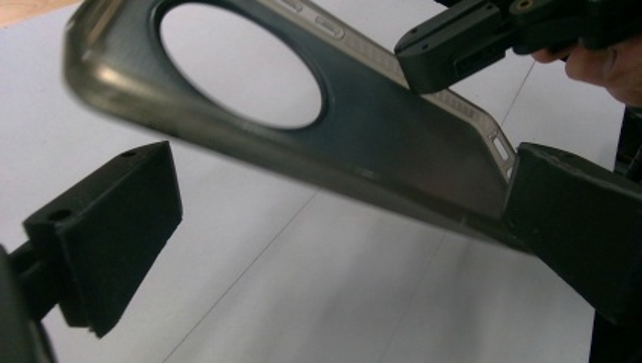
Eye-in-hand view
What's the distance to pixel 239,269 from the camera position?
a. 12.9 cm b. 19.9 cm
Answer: b
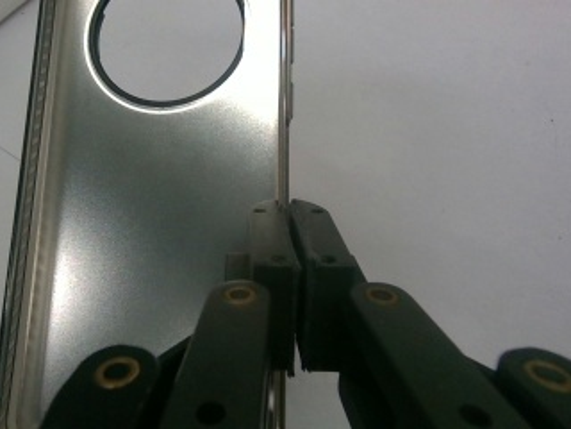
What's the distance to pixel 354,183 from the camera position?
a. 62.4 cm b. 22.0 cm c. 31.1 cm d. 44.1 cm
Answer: b
